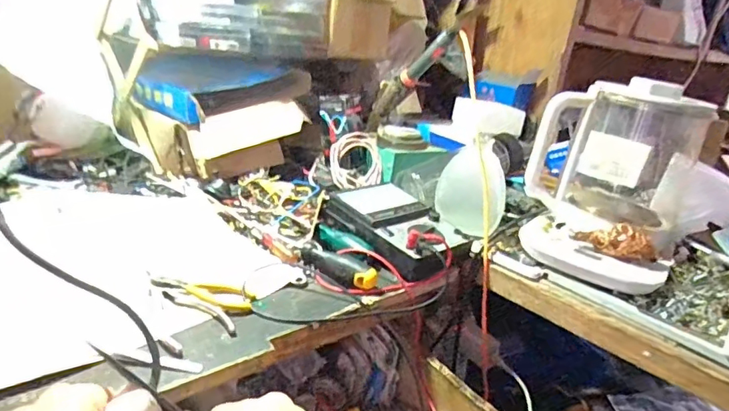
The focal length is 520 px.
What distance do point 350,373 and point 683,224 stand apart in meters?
0.49

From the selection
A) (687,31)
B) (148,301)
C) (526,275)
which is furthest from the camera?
(687,31)

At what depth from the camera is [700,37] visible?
148.6cm

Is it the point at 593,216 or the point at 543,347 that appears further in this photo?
the point at 543,347

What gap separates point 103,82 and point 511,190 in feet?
2.25

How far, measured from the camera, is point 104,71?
0.87 meters

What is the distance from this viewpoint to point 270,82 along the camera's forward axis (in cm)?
82.5

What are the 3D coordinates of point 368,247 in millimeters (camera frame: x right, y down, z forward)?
(5, 49, 619)

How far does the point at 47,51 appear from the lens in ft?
2.77

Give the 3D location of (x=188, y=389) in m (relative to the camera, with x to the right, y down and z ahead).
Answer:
(-0.142, 0.149, 0.423)

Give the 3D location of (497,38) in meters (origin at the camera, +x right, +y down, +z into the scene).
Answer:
(0.306, -0.385, 1.207)

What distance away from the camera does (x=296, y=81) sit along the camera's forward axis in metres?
0.84

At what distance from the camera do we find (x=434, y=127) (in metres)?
1.01

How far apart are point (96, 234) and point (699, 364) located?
643 mm

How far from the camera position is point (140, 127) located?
2.705 ft

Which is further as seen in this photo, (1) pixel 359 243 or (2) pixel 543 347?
(2) pixel 543 347

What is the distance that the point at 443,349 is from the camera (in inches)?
28.01

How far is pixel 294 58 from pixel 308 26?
5.2 cm

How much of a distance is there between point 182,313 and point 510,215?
49.1 cm

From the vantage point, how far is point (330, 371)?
654mm

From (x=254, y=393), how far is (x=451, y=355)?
0.27 m

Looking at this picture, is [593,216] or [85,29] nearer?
[593,216]

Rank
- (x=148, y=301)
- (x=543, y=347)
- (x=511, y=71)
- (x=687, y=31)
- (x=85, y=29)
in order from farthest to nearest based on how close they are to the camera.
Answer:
(x=687, y=31)
(x=511, y=71)
(x=543, y=347)
(x=85, y=29)
(x=148, y=301)
